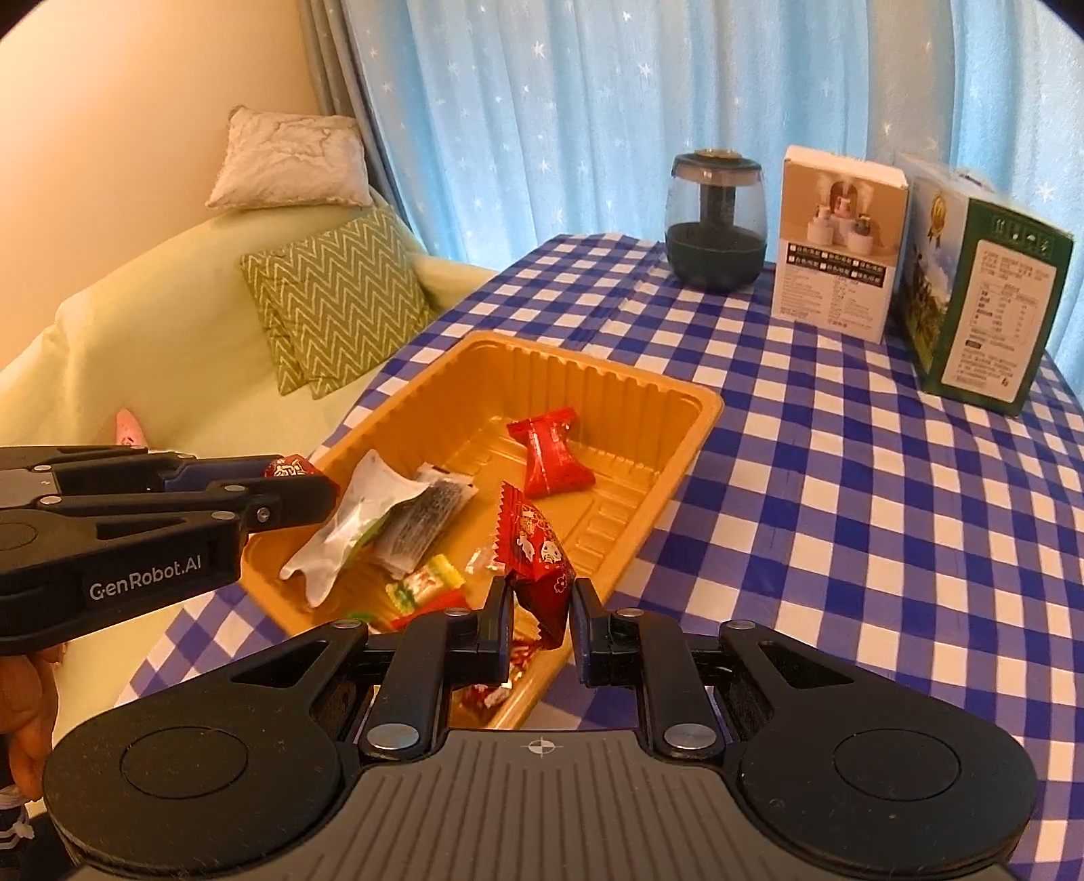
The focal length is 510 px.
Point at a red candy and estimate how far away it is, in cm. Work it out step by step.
Location: (555, 469)
Endpoints: (539, 416), (561, 491)
Apparent size = sqrt((561 - 539)^2 + (491 - 416)^2) = 78 px
True size: about 5.8 cm
Distance = focal length * true size / apparent size = 510 * 5.8 / 78 = 37.9 cm
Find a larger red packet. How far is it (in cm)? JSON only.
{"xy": [540, 573], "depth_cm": 13.1}
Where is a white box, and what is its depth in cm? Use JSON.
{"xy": [845, 209], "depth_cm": 38.3}
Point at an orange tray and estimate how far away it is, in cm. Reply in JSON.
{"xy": [641, 426], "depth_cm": 35.3}
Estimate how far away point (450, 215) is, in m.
1.255
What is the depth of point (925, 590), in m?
0.254
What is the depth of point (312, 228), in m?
1.074
